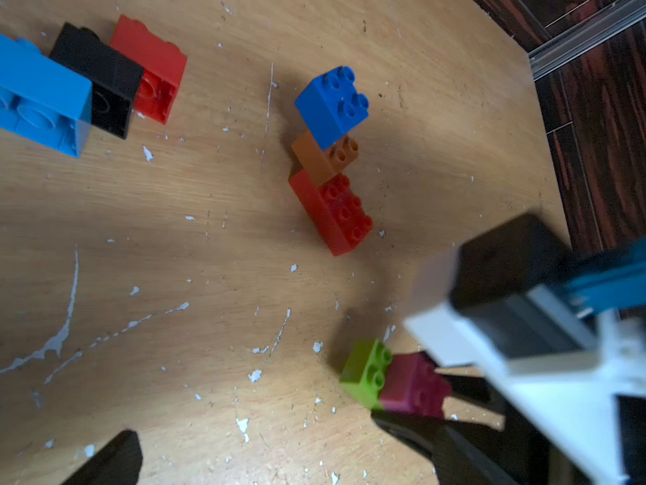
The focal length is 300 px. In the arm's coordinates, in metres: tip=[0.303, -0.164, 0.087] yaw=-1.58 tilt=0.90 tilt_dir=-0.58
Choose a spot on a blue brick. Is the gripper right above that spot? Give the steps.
Blue brick: at (331, 103)
Spot straight below the gripper: (195, 407)
Error right in the image ≈ 0.047 m
Error up in the image ≈ 0.154 m
Image right, in the arm's axes = (cos(yaw), sin(yaw)) = (cos(-1.58), sin(-1.58)) = (-0.009, -1.000)
Image up, in the arm's axes = (-sin(yaw), cos(yaw)) = (1.000, -0.009)
Move = error right × image right + error up × image up = 0.047 × (-0.009, -1.000) + 0.154 × (1.000, -0.009) = (0.154, -0.048) m
Goal = tip + move = (0.303, -0.164) + (0.154, -0.048) = (0.457, -0.212) m
Length of the move = √(0.154² + (-0.048)²) = 0.161 m
Lined up (within 0.02 m)? 0.161 ≥ 0.02, so no
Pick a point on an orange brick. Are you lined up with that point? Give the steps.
Orange brick: at (325, 163)
Spot straight below the gripper: (195, 407)
Error right in the image ≈ 0.061 m
Error up in the image ≈ 0.135 m
Image right, in the arm's axes = (cos(yaw), sin(yaw)) = (cos(-1.58), sin(-1.58)) = (-0.009, -1.000)
Image up, in the arm's axes = (-sin(yaw), cos(yaw)) = (1.000, -0.009)
Move = error right × image right + error up × image up = 0.061 × (-0.009, -1.000) + 0.135 × (1.000, -0.009) = (0.134, -0.062) m
Goal = tip + move = (0.303, -0.164) + (0.134, -0.062) = (0.437, -0.226) m
Length of the move = √(0.134² + (-0.062)²) = 0.148 m
Lined up (within 0.02 m)? 0.148 ≥ 0.02, so no
